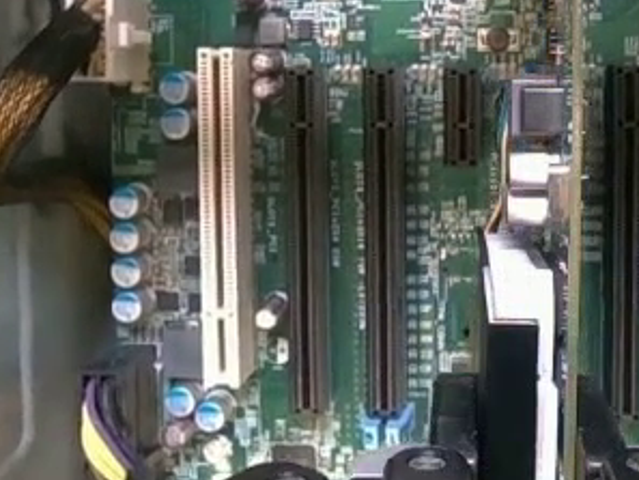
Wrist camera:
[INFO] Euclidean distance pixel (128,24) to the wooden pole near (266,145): Not visible
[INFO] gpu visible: Yes
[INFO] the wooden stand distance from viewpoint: No wooden stand visible
